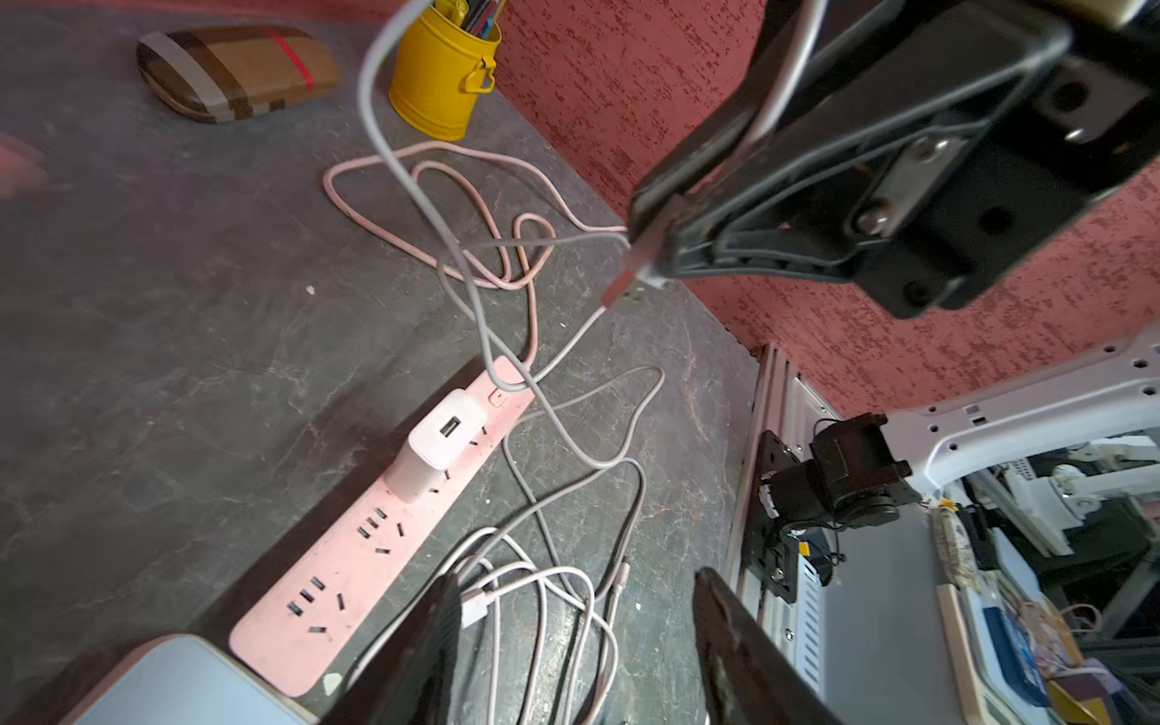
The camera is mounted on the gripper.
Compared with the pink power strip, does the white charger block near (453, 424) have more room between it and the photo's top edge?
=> No
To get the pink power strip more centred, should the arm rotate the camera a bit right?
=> No
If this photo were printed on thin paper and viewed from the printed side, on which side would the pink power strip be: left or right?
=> Left
